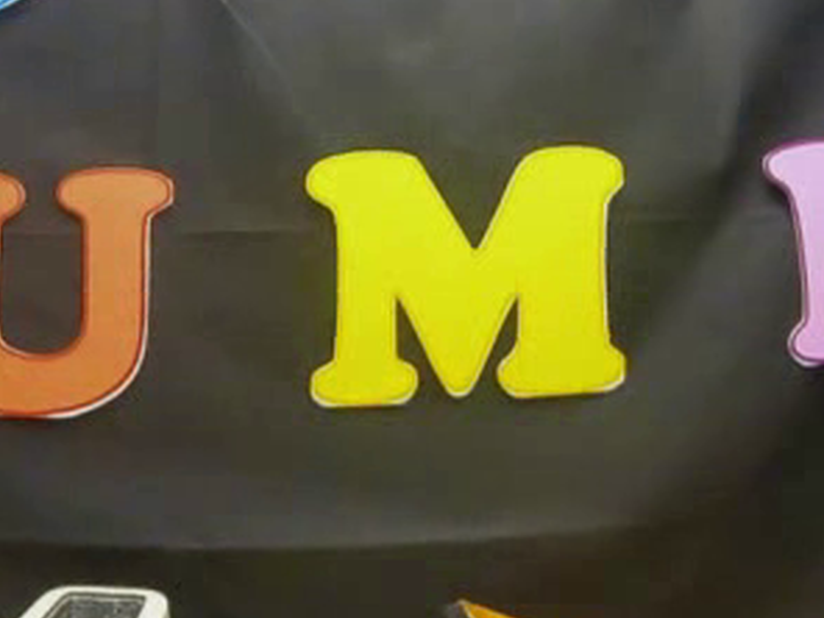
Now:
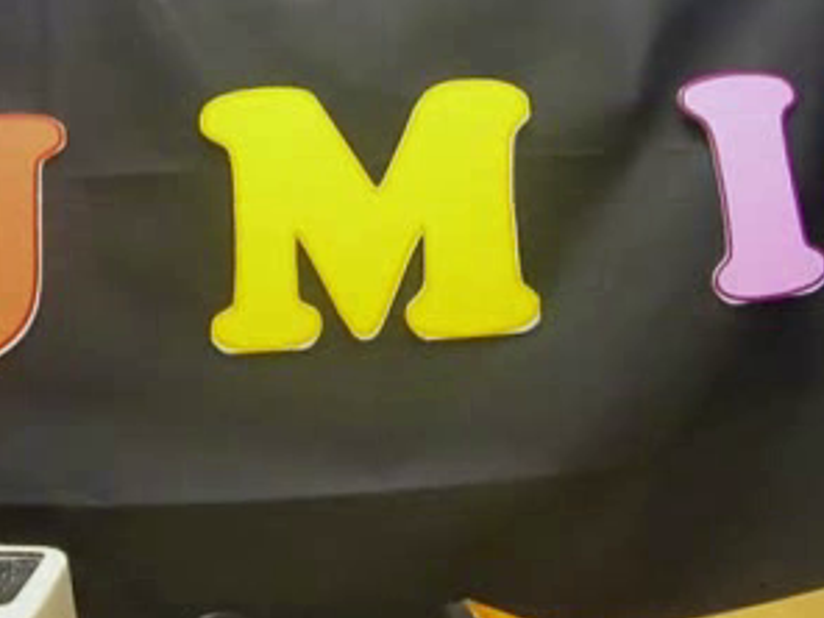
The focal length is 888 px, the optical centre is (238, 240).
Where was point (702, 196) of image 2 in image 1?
[783, 260]
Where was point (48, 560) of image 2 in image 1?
[149, 603]
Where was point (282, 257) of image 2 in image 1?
[382, 315]
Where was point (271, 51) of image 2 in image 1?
[375, 113]
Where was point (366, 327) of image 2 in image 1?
[459, 384]
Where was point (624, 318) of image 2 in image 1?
[704, 377]
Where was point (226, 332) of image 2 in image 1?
[325, 386]
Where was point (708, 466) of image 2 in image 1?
[775, 520]
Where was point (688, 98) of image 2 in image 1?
[773, 165]
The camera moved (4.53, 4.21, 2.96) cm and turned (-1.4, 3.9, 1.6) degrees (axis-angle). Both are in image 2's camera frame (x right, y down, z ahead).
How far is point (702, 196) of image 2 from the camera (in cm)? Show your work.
In image 1: (783, 260)
Lens distortion: too large to triangulate
Depth: about 88.2 cm
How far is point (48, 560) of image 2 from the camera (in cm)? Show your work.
In image 1: (149, 603)
Lens distortion: too large to triangulate
Depth: about 70.8 cm
